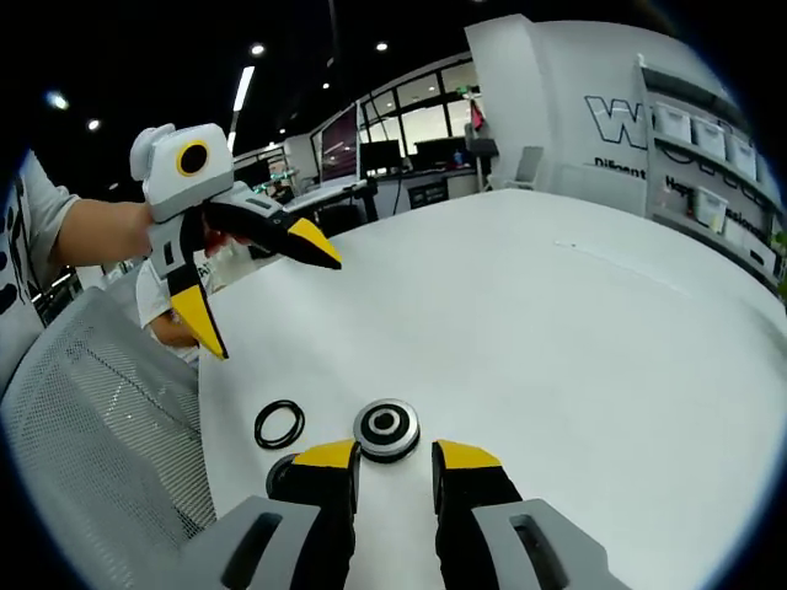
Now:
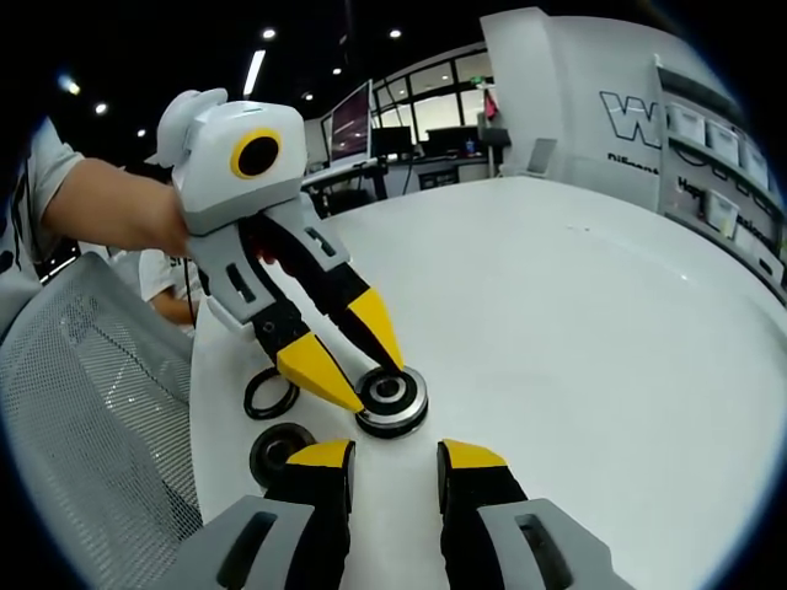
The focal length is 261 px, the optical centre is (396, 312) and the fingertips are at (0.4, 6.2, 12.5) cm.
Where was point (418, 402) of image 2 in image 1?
[411, 431]
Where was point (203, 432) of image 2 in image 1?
[218, 461]
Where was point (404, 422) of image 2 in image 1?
[399, 449]
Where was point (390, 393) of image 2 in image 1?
[386, 426]
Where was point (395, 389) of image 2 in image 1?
[390, 421]
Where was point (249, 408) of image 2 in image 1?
[259, 439]
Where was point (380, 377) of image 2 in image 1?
[377, 411]
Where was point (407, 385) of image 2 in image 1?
[401, 417]
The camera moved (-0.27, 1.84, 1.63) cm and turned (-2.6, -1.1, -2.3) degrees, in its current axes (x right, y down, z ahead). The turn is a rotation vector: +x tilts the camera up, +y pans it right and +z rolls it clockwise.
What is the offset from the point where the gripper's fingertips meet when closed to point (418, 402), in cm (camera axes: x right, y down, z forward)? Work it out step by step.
In image 1: (411, 431)
Lens distortion: too large to triangulate
Depth ≈ 13.1 cm
Right of the camera ≈ 1.2 cm
Down from the camera ≈ 4.8 cm
From the fingertips = (right, down, depth) − fingertips = (1.2, 4.8, 13.1) − (0.4, 6.2, 12.5) = (0.8, -1.4, 0.6) cm
Would the fingertips close on that exact spot? maybe
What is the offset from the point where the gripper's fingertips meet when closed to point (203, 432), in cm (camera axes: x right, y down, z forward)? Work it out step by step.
In image 1: (218, 461)
Lens distortion: too large to triangulate
Depth ≈ 14.0 cm
Right of the camera ≈ -14.4 cm
Down from the camera ≈ 9.0 cm
From the fingertips = (right, down, depth) − fingertips = (-14.4, 9.0, 14.0) − (0.4, 6.2, 12.5) = (-14.8, 2.8, 1.5) cm
Would the fingertips close on that exact spot? no
